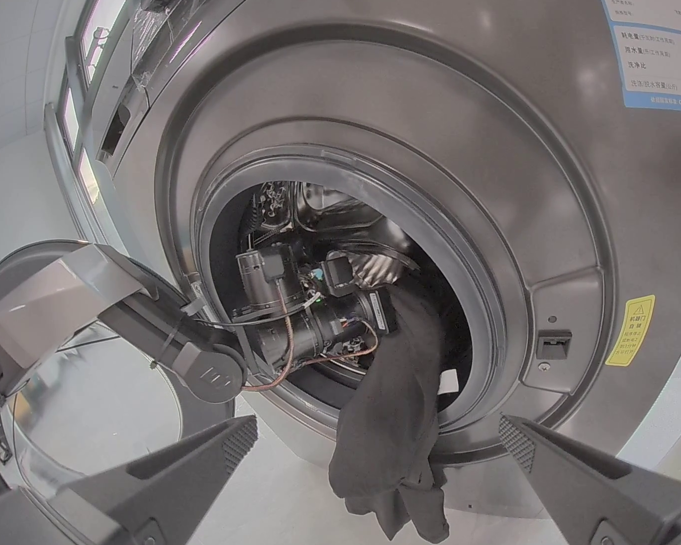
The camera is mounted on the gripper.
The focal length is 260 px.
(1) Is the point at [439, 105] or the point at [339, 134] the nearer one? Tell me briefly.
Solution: The point at [439, 105], it seems.
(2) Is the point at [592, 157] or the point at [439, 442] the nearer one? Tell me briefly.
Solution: The point at [592, 157], it seems.
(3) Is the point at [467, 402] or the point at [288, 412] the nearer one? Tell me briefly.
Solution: The point at [467, 402], it seems.
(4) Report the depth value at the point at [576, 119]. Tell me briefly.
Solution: Maybe 7.1 centimeters.
